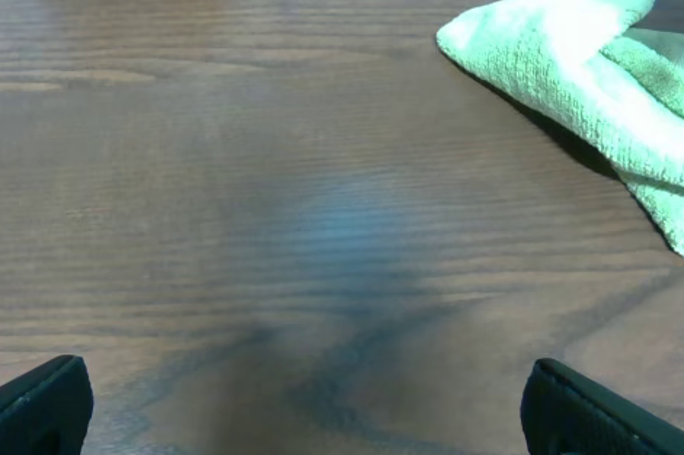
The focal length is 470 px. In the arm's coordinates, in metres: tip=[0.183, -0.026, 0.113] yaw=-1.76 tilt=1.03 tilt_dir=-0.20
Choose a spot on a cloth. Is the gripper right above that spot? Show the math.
Cloth: pixel (626, 83)
Spot straight below the gripper: (292, 451)
Gap right in the picture ≈ 0.207 m
Gap up in the picture ≈ 0.207 m
Picture right, in the arm's axes = (cos(yaw), sin(yaw)) = (cos(-1.76), sin(-1.76)) = (-0.188, -0.982)
Picture up, in the arm's axes = (-sin(yaw), cos(yaw)) = (0.982, -0.188)
Move = gap right × picture right + gap up × picture up = 0.207 × (-0.188, -0.982) + 0.207 × (0.982, -0.188) = (0.164, -0.242) m
Target = tip + move = (0.183, -0.026) + (0.164, -0.242) = (0.347, -0.268) m
Length of the move = √(0.164² + (-0.242)²) = 0.292 m
Lined up (within 0.02 m)? 0.292 ≥ 0.02, so no
